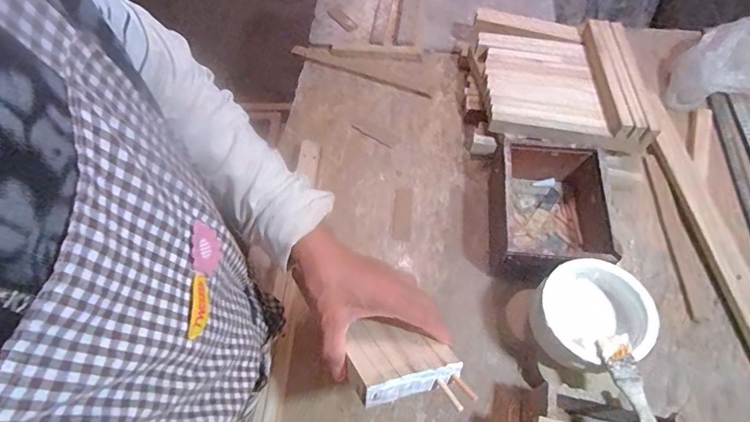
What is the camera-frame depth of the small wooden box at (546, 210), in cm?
62.2
